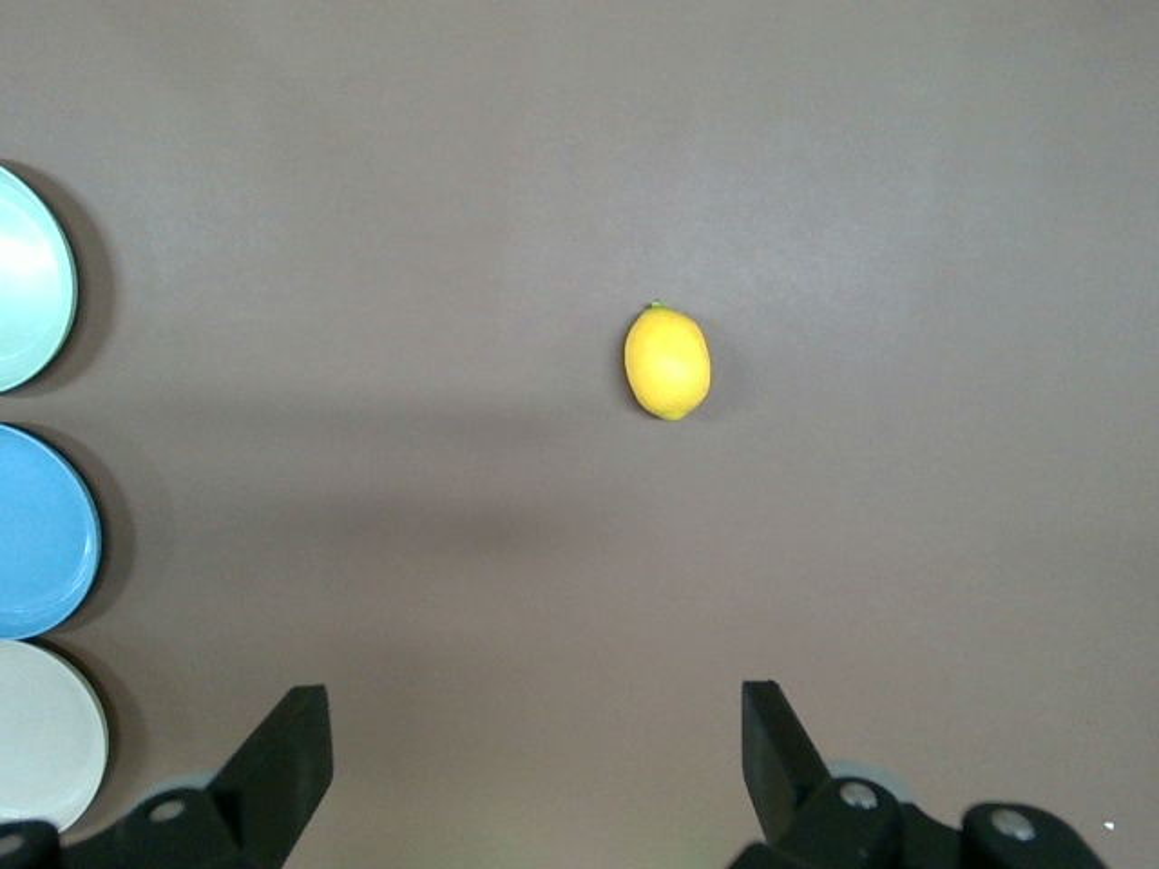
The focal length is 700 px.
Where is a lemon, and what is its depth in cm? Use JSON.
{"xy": [665, 348], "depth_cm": 52.5}
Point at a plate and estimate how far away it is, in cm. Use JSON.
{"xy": [49, 525], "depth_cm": 61.1}
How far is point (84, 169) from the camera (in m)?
0.572
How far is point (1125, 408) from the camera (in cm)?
55.6
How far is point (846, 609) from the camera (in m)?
0.595
